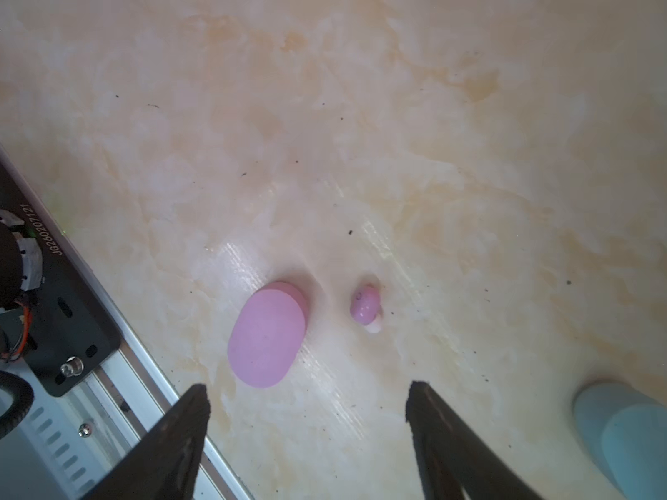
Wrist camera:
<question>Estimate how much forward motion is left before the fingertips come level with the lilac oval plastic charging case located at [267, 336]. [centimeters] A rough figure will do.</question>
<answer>6 cm.</answer>
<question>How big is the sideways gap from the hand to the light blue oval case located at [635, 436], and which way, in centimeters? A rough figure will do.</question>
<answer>Right 17 cm.</answer>
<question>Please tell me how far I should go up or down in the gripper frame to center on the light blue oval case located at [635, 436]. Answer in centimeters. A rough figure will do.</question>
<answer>Down 6 cm.</answer>
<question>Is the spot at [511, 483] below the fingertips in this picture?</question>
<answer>Yep.</answer>
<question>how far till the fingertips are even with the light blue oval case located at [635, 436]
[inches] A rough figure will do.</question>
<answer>1 in.</answer>
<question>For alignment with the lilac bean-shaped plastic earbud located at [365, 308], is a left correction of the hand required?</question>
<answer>Nope.</answer>
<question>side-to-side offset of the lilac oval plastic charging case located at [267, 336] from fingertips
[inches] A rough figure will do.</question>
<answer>Left 1 in.</answer>
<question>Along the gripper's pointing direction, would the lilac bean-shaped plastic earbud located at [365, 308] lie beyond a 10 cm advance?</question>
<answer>Nope.</answer>
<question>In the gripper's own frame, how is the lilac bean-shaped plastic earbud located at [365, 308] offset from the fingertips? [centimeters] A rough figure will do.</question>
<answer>Right 3 cm / down 2 cm / forward 7 cm.</answer>
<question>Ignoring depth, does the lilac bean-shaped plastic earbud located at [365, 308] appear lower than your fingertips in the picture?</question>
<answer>Nope.</answer>
